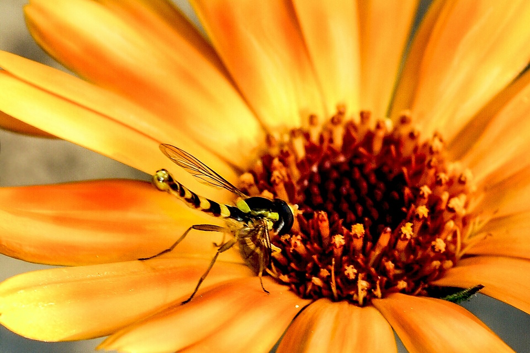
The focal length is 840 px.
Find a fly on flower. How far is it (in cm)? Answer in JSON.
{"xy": [237, 217], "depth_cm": 5.7}
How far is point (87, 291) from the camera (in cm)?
5.0
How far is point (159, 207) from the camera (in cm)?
5.8
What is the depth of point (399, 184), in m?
0.064
